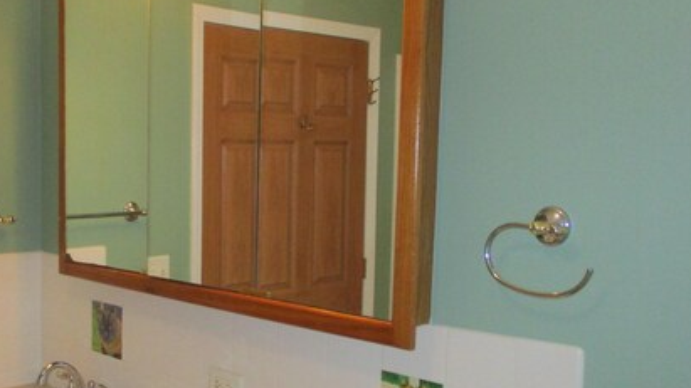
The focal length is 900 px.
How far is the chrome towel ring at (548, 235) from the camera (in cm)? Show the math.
Edge pixels: (483, 264), (571, 224)
True span ≈ 15.8 cm
Apparent span = √((571 - 483)² + (264 - 224)²) = 97 px
Distance = focal length × true span / apparent span = 900 × 15.8 / 97 = 146.6 cm
